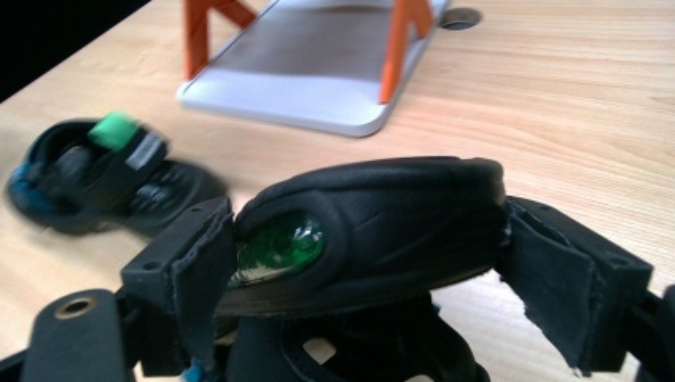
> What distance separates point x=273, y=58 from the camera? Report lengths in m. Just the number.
0.389
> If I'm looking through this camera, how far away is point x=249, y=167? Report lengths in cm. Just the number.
30.0
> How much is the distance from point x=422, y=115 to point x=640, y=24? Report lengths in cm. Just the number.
22.3
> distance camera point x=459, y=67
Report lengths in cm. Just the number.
33.0
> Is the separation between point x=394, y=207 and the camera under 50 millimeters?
no
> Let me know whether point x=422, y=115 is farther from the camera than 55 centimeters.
no
